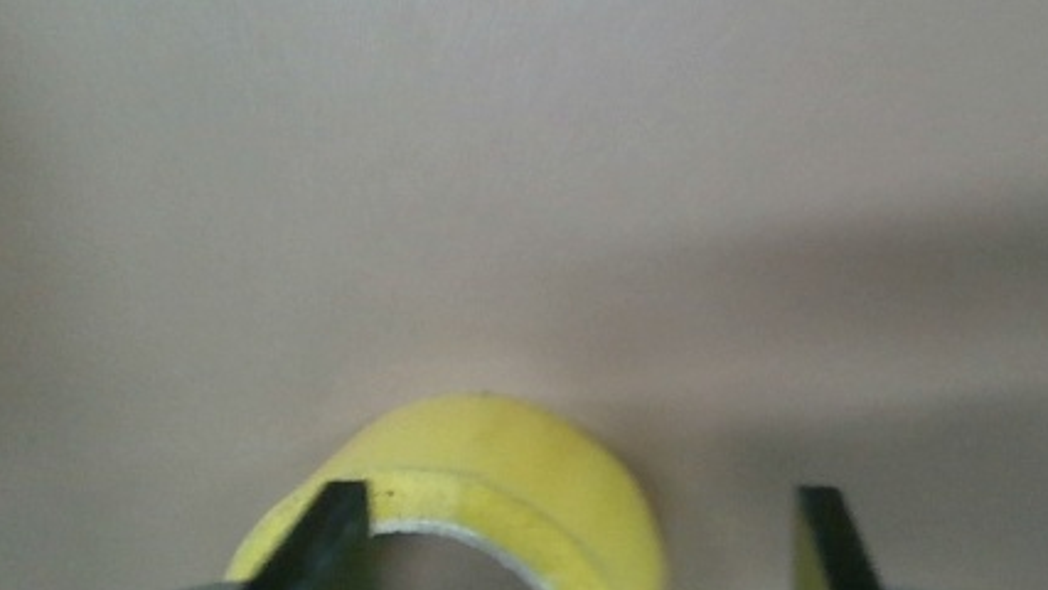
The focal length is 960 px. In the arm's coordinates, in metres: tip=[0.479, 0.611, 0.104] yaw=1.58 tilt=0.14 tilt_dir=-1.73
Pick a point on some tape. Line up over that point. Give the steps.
Tape: at (480, 470)
Spot straight below the gripper: (656, 376)
Gap right in the image: about -0.028 m
Gap up in the image: about -0.002 m
Image right, in the arm's axes = (cos(yaw), sin(yaw)) = (cos(1.58), sin(1.58)) = (-0.009, 1.000)
Image up, in the arm's axes = (-sin(yaw), cos(yaw)) = (-1.000, -0.009)
Move = gap right * image right + gap up * image up = -0.028 * (-0.009, 1.000) + (-0.002) * (-1.000, -0.009) = (0.002, -0.028) m
Goal = tip + move = (0.479, 0.611) + (0.002, -0.028) = (0.481, 0.583) m
Distance to move = sqrt(0.002^2 + (-0.028)^2) = 0.028 m
Lined up before the move (within 0.02 m)? 0.028 >= 0.02, so no
